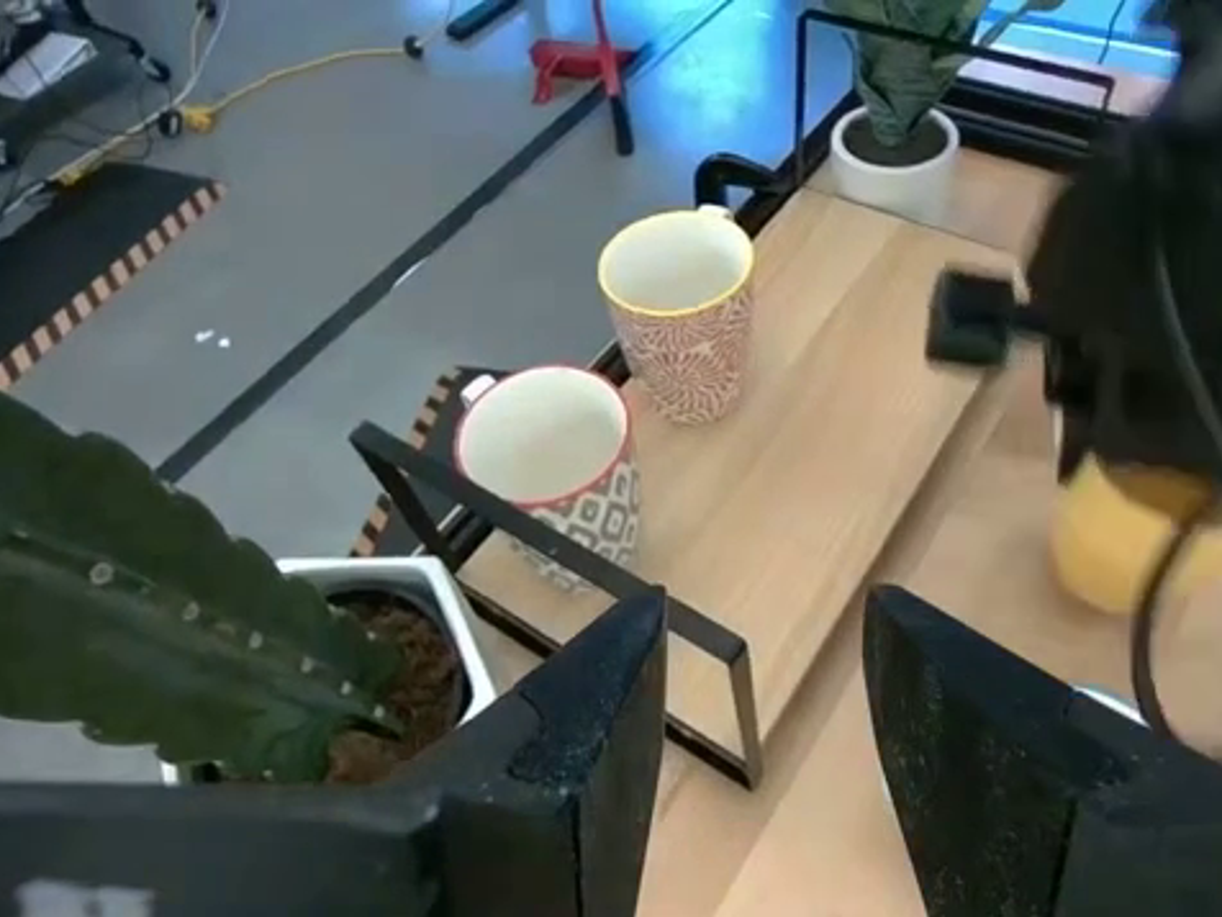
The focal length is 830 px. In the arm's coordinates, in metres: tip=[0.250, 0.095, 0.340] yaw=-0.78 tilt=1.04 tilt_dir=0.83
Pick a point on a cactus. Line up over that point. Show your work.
Cactus: at (65, 594)
Spot straight below the gripper: below the picture
Gap right in the picture ≈ -0.164 m
Gap up in the picture ≈ 0.048 m
Picture right, in the arm's axes = (cos(yaw), sin(yaw)) = (cos(-0.78), sin(-0.78)) = (0.711, -0.703)
Picture up, in the arm's axes = (-sin(yaw), cos(yaw)) = (0.703, 0.711)
Move = gap right * picture right + gap up * picture up = -0.164 * (0.711, -0.703) + 0.048 * (0.703, 0.711) = (-0.083, 0.149) m
New position = tip + move = (0.250, 0.095) + (-0.083, 0.149) = (0.167, 0.244) m
Distance to move = sqrt((-0.083)^2 + 0.149^2) = 0.171 m
Lined up already (within 0.02 m)? 0.171 >= 0.02, so no
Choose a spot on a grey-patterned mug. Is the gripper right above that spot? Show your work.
Grey-patterned mug: at (542, 435)
Spot straight below the gripper: below the picture
Gap right in the picture ≈ -0.096 m
Gap up in the picture ≈ 0.225 m
Picture right, in the arm's axes = (cos(yaw), sin(yaw)) = (cos(-0.78), sin(-0.78)) = (0.711, -0.703)
Picture up, in the arm's axes = (-sin(yaw), cos(yaw)) = (0.703, 0.711)
Move = gap right * picture right + gap up * picture up = -0.096 * (0.711, -0.703) + 0.225 * (0.703, 0.711) = (0.090, 0.227) m
New position = tip + move = (0.250, 0.095) + (0.090, 0.227) = (0.340, 0.322) m
Distance to move = sqrt(0.090^2 + 0.227^2) = 0.244 m
Lined up (within 0.02 m)? 0.244 >= 0.02, so no
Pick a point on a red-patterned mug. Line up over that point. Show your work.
Red-patterned mug: at (673, 265)
Spot straight below the gripper: below the picture
Gap right in the picture ≈ -0.030 m
Gap up in the picture ≈ 0.343 m
Picture right, in the arm's axes = (cos(yaw), sin(yaw)) = (cos(-0.78), sin(-0.78)) = (0.711, -0.703)
Picture up, in the arm's axes = (-sin(yaw), cos(yaw)) = (0.703, 0.711)
Move = gap right * picture right + gap up * picture up = -0.030 * (0.711, -0.703) + 0.343 * (0.703, 0.711) = (0.220, 0.265) m
New position = tip + move = (0.250, 0.095) + (0.220, 0.265) = (0.470, 0.360) m
Distance to move = sqrt(0.220^2 + 0.265^2) = 0.344 m
Lined up already (within 0.02 m)? 0.344 >= 0.02, so no
